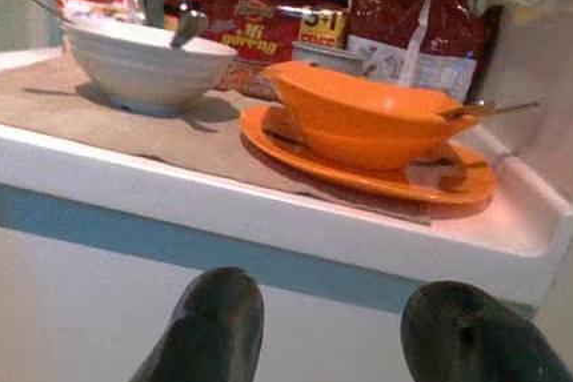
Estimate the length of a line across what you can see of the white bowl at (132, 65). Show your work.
Actual size ≈ 12.3 cm
Opposite edges: (72, 52), (212, 84)
Apparent size = √((212 - 72)² + (84 - 52)²) = 144 px
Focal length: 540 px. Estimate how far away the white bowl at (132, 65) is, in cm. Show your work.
Depth = focal length · actual size / apparent size = 540 · 12.3 / 144 = 46.1 cm
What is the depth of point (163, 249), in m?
0.379
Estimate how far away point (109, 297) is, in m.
0.402
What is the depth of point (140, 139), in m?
0.397
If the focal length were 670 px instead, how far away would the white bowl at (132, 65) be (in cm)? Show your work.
Depth = focal length · actual size / apparent size = 670 · 12.3 / 144 = 57.2 cm
